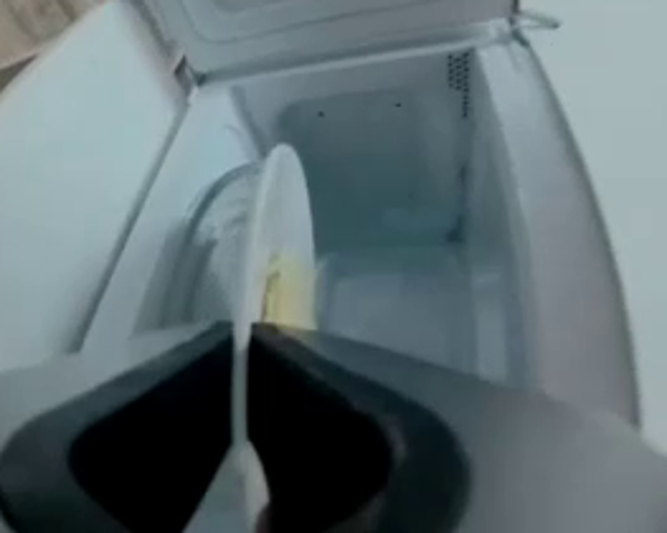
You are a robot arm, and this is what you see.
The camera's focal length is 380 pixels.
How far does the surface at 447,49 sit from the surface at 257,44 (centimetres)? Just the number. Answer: 12.6
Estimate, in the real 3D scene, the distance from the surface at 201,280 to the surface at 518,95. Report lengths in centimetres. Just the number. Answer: 20.4
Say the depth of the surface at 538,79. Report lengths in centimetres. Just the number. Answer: 18.3
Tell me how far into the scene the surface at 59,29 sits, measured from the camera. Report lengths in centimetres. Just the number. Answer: 48.5
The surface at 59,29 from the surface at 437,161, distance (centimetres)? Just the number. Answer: 68.4
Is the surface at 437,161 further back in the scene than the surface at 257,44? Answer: Yes.
